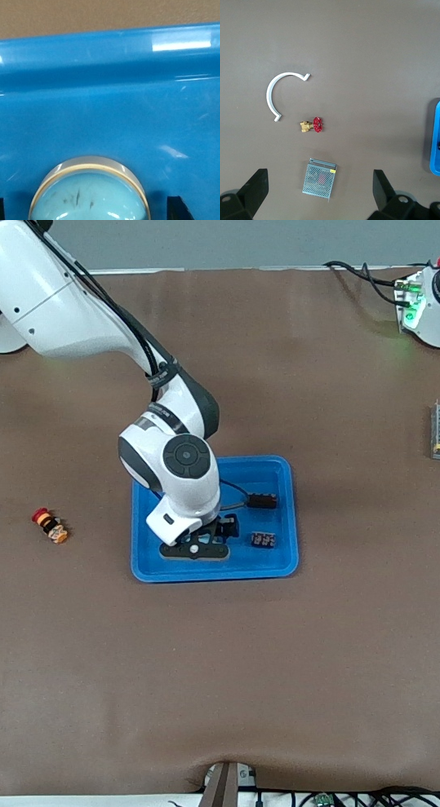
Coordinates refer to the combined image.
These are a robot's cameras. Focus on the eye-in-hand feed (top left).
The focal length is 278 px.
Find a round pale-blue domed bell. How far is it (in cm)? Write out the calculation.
Pixel: (91, 216)
Edges: (28, 213), (150, 213)
Apparent size = 150 - 28 = 122 px
Real size: about 5.9 cm
Distance = focal length * real size / apparent size = 278 * 5.9 / 122 = 13.4 cm
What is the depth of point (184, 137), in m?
0.153
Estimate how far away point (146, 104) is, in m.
0.152
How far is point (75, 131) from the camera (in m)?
0.154
